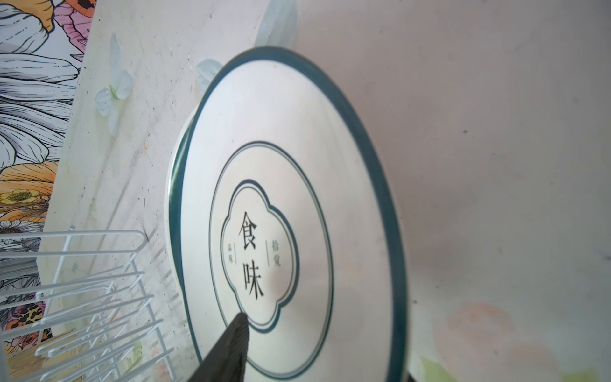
the top plate at (x=281, y=198) offset left or right of the fingertips (cm; count right as positive) ... -0.9
fingertip plane to the top plate at (x=281, y=198) (cm) ... 4.5
vertical gripper jog to the top plate at (x=281, y=198) in wrist frame (cm; use signs: + is down) ... -3.6
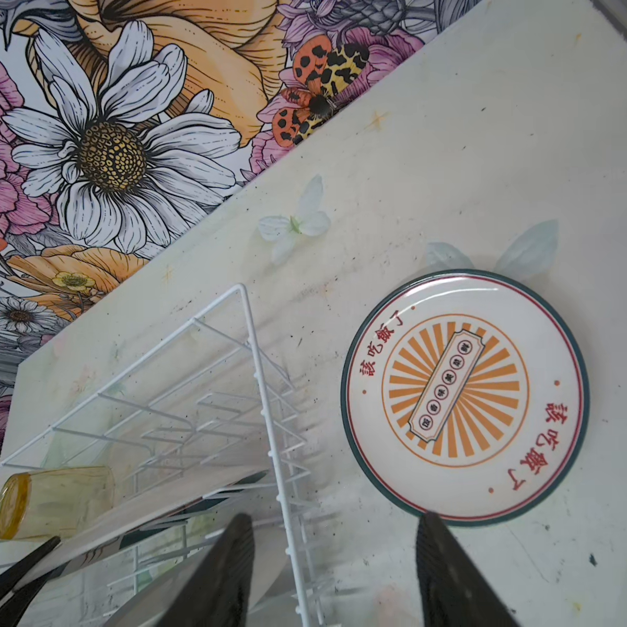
the amber tumbler at (x=57, y=502) offset left or right of the fingertips (cm; count right as positive) ... -30.2
fingertip plane to the amber tumbler at (x=57, y=502) (cm) ... 20.8
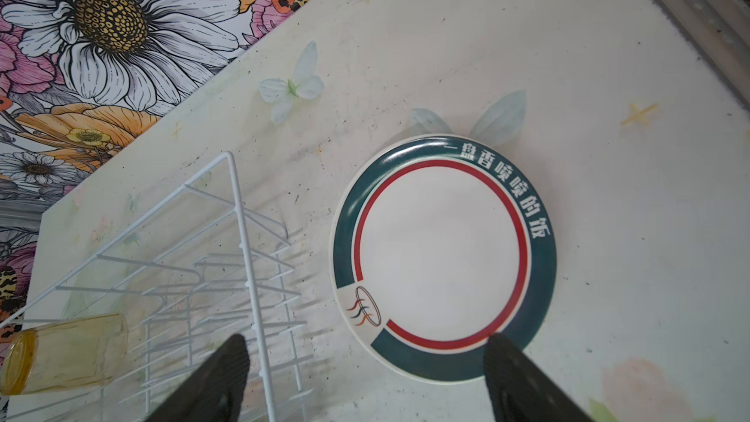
the amber tumbler at (x=64, y=353) offset left or right of the fingertips (cm; positive means right) ... -34.9
fingertip plane to the amber tumbler at (x=64, y=353) (cm) ... 15.8
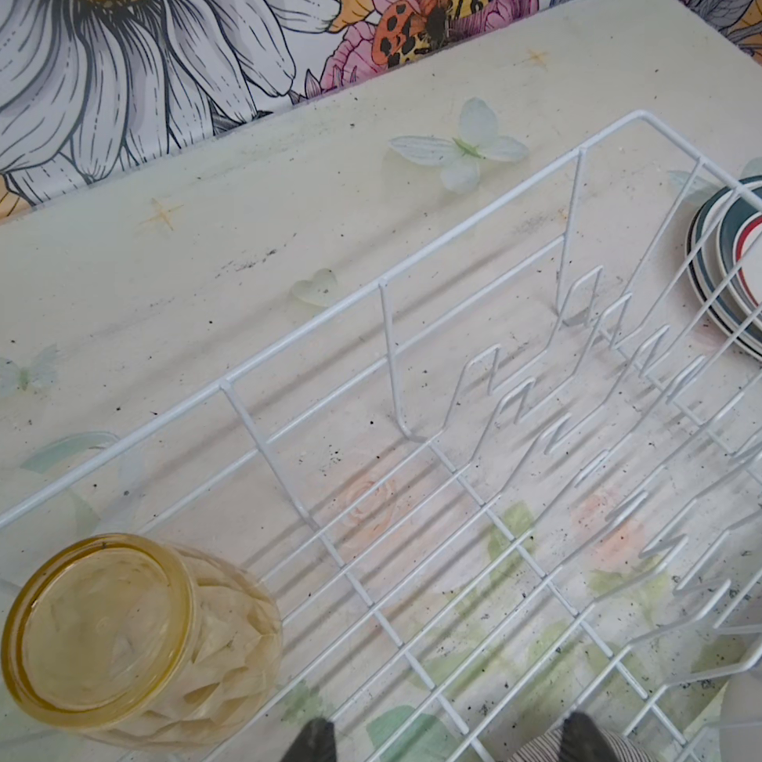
the amber tumbler at (x=141, y=639) offset left or right of the fingertips (cm; positive means right) ... -10.6
fingertip plane to the amber tumbler at (x=141, y=639) (cm) ... 7.7
